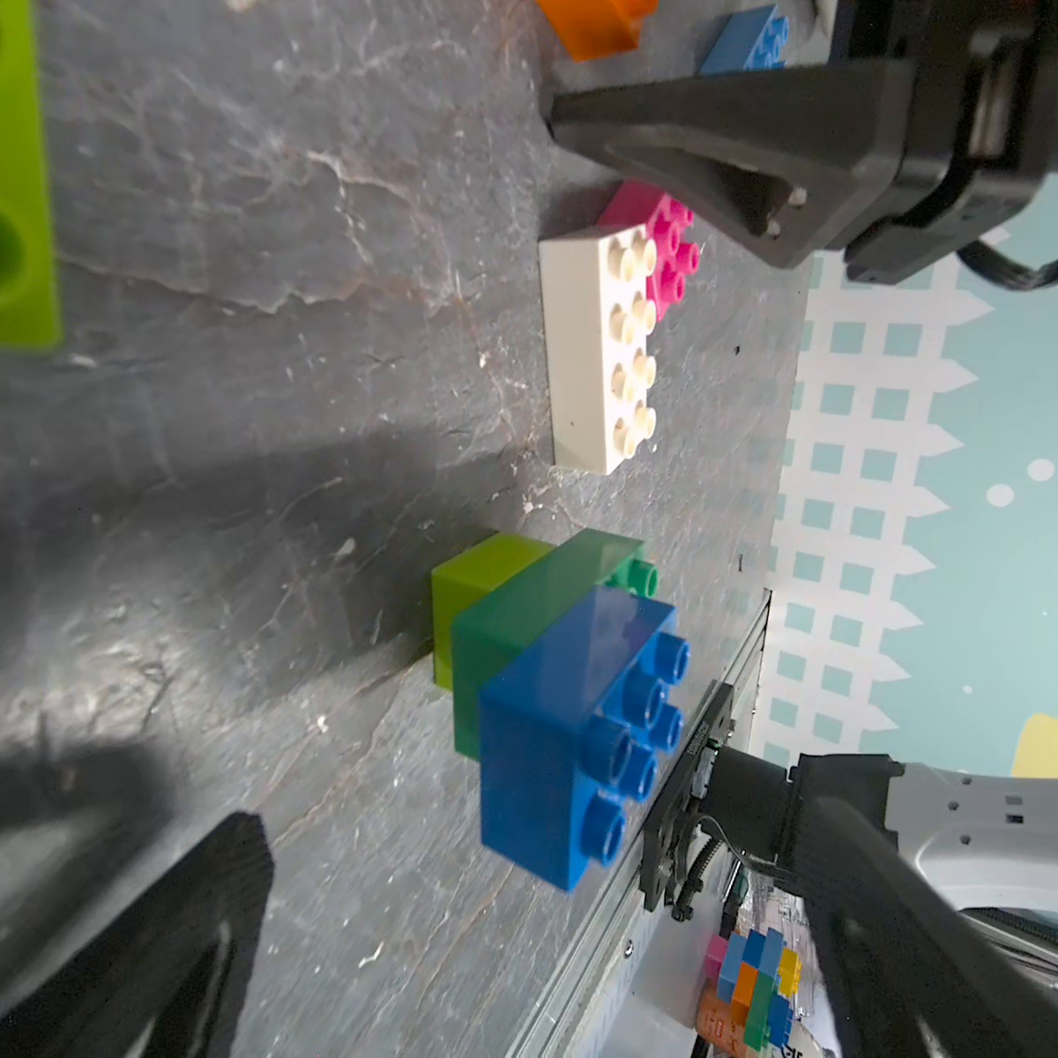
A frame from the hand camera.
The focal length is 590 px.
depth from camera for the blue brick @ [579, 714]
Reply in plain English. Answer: From where the picture was taken, the blue brick @ [579, 714] is about 10.4 centimetres away.
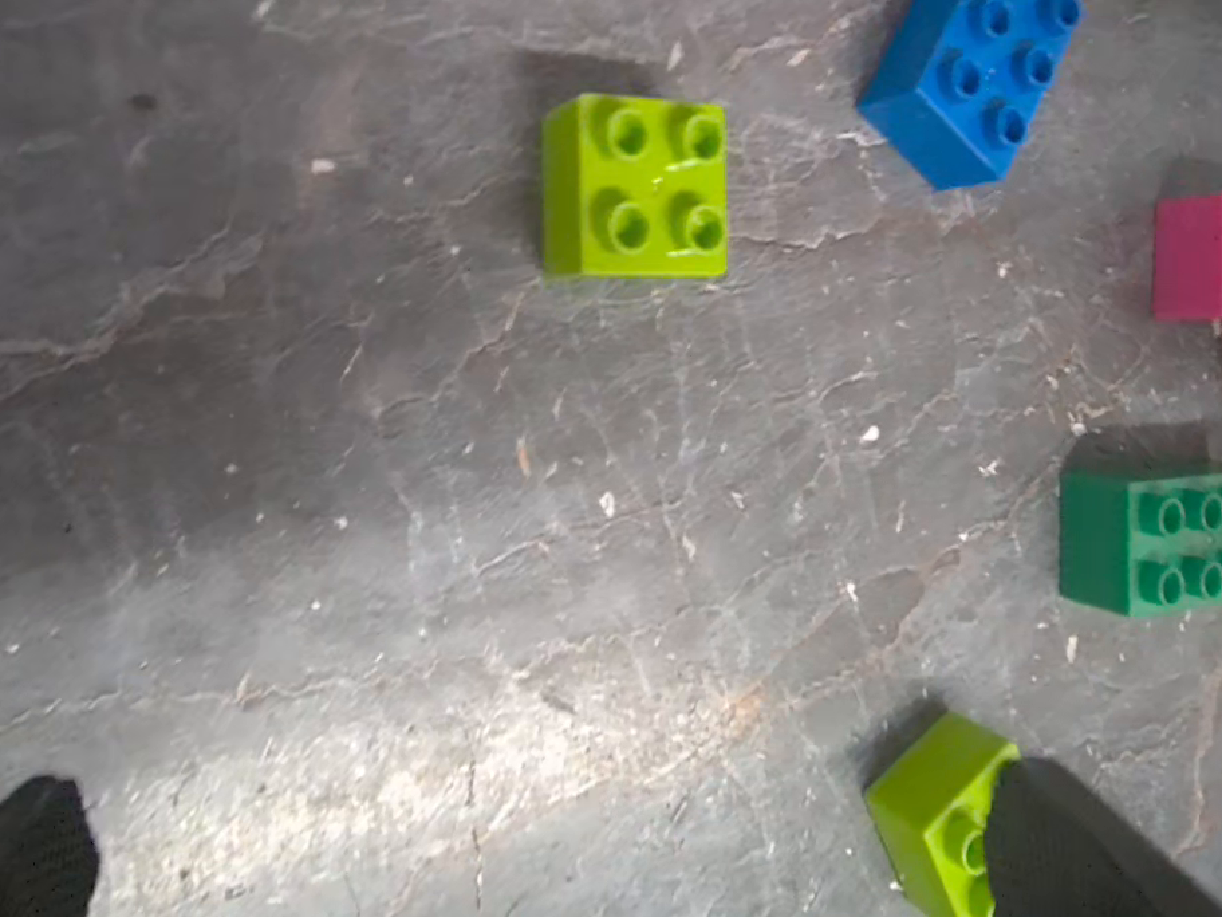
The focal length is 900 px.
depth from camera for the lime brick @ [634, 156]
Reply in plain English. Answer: From where the picture was taken, the lime brick @ [634, 156] is about 16.4 centimetres away.
